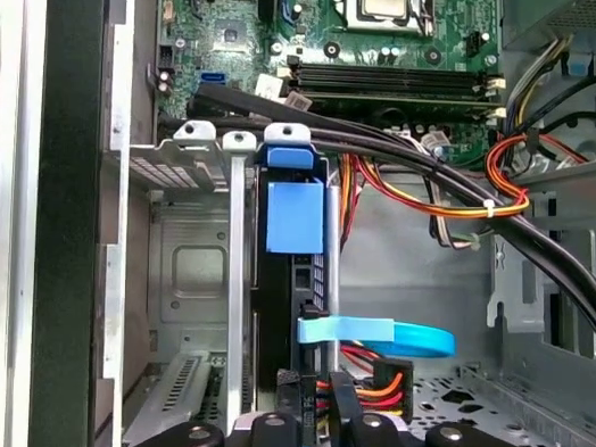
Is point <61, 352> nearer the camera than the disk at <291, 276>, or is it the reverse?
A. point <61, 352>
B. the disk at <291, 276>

A

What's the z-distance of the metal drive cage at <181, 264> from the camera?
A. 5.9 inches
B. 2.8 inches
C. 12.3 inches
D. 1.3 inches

C

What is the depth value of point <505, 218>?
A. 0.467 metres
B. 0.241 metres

B

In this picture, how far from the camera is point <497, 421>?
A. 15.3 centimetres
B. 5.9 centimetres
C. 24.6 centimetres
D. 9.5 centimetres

C

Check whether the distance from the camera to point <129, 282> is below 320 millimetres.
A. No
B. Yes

B

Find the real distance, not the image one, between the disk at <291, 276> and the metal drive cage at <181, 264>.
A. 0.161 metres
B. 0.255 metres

A

